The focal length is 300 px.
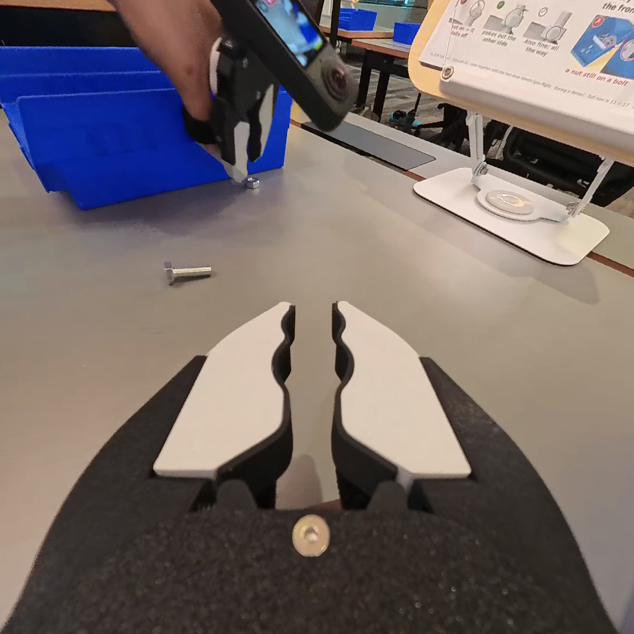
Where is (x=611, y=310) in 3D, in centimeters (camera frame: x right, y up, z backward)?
(28.6, 0.5, -29.4)

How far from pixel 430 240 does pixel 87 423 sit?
354 millimetres

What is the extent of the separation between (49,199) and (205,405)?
0.401 metres

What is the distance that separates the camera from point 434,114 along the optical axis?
11.363 ft

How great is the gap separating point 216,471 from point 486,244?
38.5cm

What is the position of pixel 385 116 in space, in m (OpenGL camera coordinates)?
(0.727, 2.109, -3.268)

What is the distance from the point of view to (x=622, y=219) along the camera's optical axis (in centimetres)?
43.8

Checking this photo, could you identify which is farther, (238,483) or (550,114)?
(550,114)

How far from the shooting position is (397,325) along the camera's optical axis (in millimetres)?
255

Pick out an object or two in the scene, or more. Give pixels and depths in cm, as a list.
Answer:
- instruction sheet [561, 32]: 28.0 cm
- steel hex bolt [187, 272]: 26.1 cm
- white stand [514, 218]: 39.4 cm

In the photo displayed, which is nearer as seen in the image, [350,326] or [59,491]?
[350,326]

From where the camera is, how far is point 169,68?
251 millimetres

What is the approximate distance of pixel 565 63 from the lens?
0.278m

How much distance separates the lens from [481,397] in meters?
0.213

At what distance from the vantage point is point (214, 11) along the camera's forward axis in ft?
0.768

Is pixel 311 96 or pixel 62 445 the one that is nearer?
pixel 62 445

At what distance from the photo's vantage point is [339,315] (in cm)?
11.5
